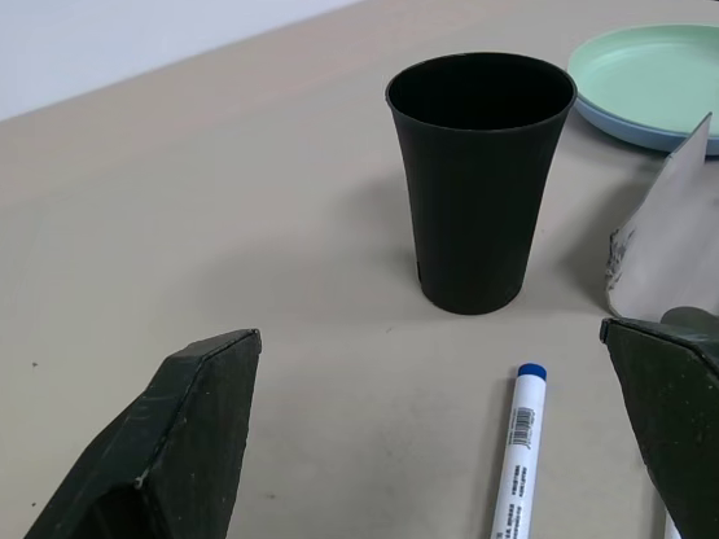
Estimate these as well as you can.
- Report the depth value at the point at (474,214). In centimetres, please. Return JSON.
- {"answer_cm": 22.0}
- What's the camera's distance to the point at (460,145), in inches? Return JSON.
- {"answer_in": 7.8}
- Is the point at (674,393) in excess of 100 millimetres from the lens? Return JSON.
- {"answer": false}
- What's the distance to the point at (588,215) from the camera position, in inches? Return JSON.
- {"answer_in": 12.2}
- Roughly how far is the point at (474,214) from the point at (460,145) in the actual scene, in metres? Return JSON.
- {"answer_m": 0.035}
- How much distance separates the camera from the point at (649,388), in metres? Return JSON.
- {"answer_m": 0.085}
